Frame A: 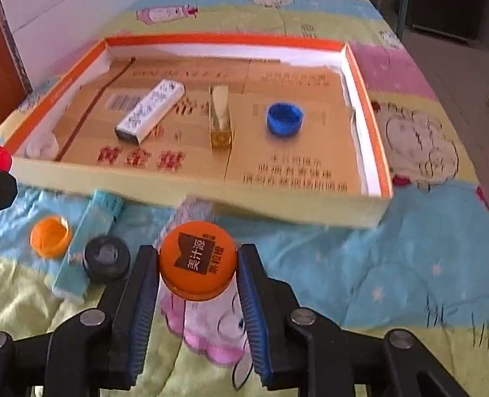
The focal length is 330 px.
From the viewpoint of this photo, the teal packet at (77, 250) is 18.9 centimetres away.
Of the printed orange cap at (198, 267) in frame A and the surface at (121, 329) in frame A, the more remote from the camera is the printed orange cap at (198, 267) in frame A.
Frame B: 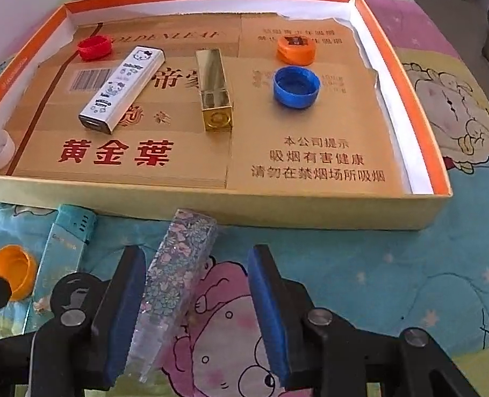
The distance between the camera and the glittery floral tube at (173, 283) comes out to 13.3 centimetres.
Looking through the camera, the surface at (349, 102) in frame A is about 30.6 centimetres away.
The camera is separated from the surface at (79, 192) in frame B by 14.7 centimetres.
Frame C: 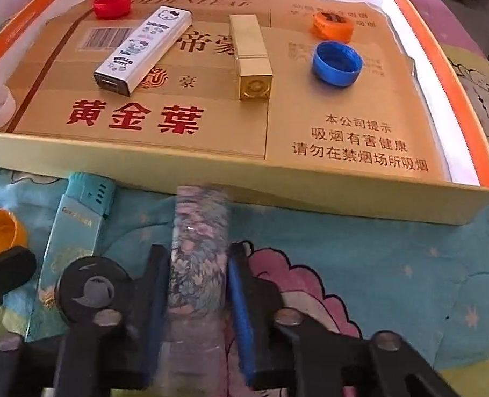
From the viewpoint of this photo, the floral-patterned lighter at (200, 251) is 11.4 centimetres away.
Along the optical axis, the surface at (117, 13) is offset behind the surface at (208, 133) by 4.6 centimetres.
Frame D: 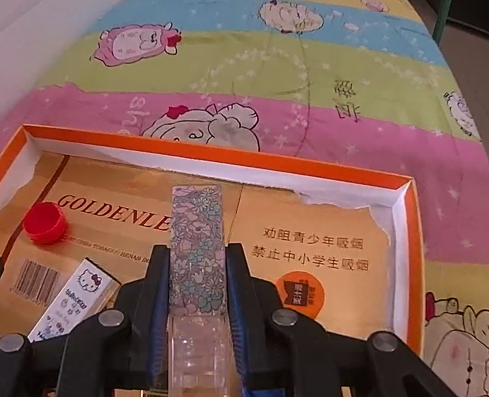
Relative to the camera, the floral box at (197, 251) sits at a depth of 11.5 centimetres.
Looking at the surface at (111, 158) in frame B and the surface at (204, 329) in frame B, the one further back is the surface at (111, 158) in frame B.
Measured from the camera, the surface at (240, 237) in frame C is 13.6 centimetres away.
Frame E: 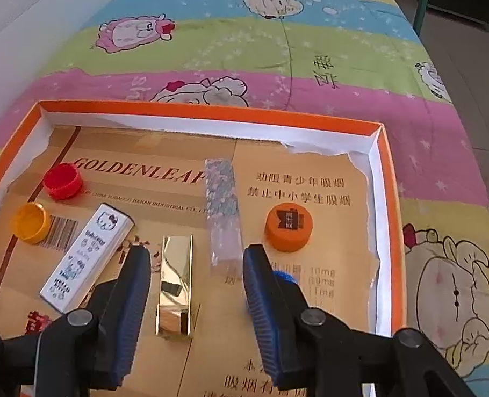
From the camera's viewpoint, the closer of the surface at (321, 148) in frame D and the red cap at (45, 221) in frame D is the red cap at (45, 221) in frame D.
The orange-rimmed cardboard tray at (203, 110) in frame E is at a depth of 24.4 centimetres.
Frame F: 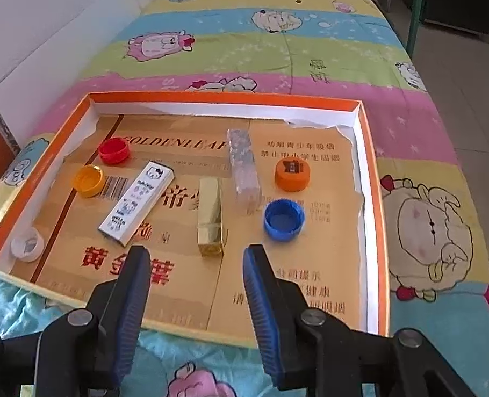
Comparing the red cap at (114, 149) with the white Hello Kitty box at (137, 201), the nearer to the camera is the white Hello Kitty box.
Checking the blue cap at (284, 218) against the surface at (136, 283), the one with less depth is the surface at (136, 283).
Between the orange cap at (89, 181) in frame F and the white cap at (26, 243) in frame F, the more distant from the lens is the orange cap.
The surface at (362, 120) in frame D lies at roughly 27.2 centimetres from the camera.
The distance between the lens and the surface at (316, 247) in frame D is 20.3 centimetres.
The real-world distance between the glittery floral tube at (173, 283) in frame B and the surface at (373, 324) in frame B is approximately 9.3 centimetres.
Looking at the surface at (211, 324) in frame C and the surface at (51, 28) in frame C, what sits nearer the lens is the surface at (211, 324) in frame C.
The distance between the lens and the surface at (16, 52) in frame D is 29.1 centimetres.
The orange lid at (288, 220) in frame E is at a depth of 20.3 centimetres.
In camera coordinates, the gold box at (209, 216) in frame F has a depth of 24.0 centimetres.
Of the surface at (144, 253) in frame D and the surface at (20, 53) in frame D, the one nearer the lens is the surface at (144, 253) in frame D.
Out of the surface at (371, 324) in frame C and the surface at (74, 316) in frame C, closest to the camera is the surface at (74, 316) in frame C.
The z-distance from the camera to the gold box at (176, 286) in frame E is 17.6 centimetres.
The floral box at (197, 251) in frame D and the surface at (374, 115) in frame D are 23.0 centimetres apart.
